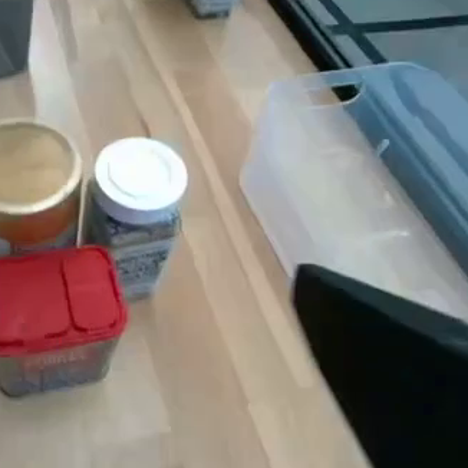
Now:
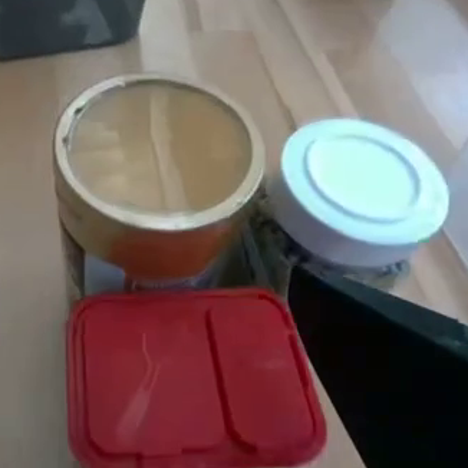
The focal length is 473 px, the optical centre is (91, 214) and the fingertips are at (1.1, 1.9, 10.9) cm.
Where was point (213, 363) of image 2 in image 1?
[64, 289]
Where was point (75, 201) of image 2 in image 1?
out of view
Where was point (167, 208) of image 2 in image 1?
[27, 201]
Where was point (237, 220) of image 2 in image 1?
[70, 204]
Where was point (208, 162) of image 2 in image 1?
[52, 172]
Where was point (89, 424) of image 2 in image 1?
out of view
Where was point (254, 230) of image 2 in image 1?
[88, 209]
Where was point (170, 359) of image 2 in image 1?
[39, 290]
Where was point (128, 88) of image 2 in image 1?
[0, 130]
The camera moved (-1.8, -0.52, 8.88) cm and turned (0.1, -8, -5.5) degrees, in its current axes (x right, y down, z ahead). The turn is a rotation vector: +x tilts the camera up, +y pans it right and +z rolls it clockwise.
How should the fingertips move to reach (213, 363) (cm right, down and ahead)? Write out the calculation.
Same point in image 1: (64, 289)
Lens distortion: small
Without the rotation = (64, 289) rotated by (-0.1, 8, 5.5) degrees = (123, 290)
Shift in x = 123 - 213 = -90 px
Pixels from centre = 123 - 91 = 32 px
Depth = (focal length * move right - pixels from centre * move ahead) / shift = (473 * (-1.8) - 32 * 8.88) / (-90) = (-851.4 - 284.16) / (-90) = -1135.56 / (-90) = 12.6 cm
Right of the camera = (x - centre x) * depth / focal length = (213 - 91) * 12.6 / 473 = 3.2 cm
Down from the camera = (y - centre y) * depth / focal length = (363 - 214) * 12.6 / 473 = 4.0 cm
From the fingertips = (right, down, depth) - fingertips = (3.2, 4.0, 12.6) - (1.1, 1.9, 10.9) = (2.1, 2.1, 1.7) cm
If I closed now, would that point be between the fingertips? no
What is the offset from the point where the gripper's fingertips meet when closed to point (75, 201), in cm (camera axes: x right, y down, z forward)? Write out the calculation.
Same point in image 1: out of view, so can't triangulate
Depth by eye: about 12.4 cm
Right of the camera = (x - centre x) * depth / focal length = (75 - 91) * 12.4 / 473 = -0.4 cm
Down from the camera = (y - centre y) * depth / focal length = (201 - 214) * 12.4 / 473 = -0.3 cm
From the fingertips = (right, down, depth) - fingertips = (-0.4, -0.3, 12.4) - (1.1, 1.9, 10.9) = (-1.5, -2.2, 1.5) cm
If I closed now, would that point be between the fingertips? no
